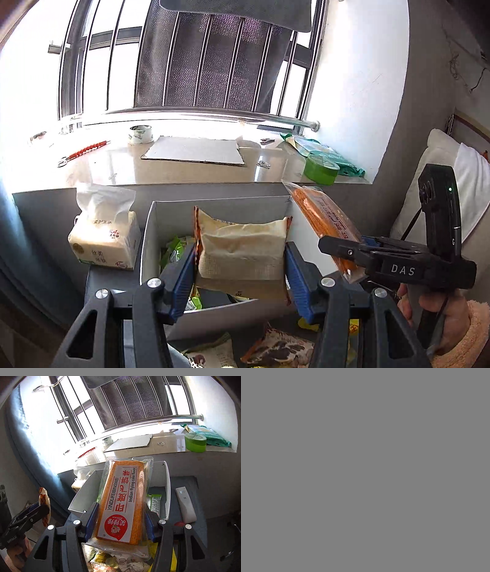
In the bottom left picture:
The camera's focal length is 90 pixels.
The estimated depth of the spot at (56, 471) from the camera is 59.4 cm.
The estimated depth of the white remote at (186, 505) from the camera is 22.3 cm.
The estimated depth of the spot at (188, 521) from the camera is 19.0 cm.
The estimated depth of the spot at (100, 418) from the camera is 67.3 cm.
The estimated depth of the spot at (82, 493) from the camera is 32.7 cm.
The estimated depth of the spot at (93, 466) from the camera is 46.4 cm.
